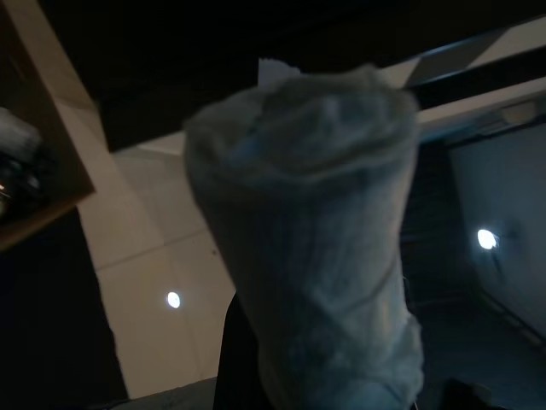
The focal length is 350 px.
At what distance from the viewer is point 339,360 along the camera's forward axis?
0.224 feet

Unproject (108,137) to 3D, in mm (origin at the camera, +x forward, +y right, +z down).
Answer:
(1109, -527, -216)

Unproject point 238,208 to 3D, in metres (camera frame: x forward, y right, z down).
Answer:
(0.081, -0.008, 0.001)

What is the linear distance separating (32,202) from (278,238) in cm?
81.5

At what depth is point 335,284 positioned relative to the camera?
0.209ft

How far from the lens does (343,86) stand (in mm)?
62

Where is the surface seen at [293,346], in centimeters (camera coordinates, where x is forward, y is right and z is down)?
(6.9, 0.4, 2.8)

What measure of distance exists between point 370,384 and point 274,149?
2.01 inches

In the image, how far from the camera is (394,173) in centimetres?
5.8

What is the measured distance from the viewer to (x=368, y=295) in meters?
0.066

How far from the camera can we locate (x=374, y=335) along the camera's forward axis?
69 millimetres

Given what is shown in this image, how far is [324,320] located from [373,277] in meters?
0.012

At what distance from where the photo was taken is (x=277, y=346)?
72 millimetres

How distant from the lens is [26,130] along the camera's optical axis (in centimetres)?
69.3

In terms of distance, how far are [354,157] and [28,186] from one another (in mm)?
828

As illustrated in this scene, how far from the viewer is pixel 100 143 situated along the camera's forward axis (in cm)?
109.7
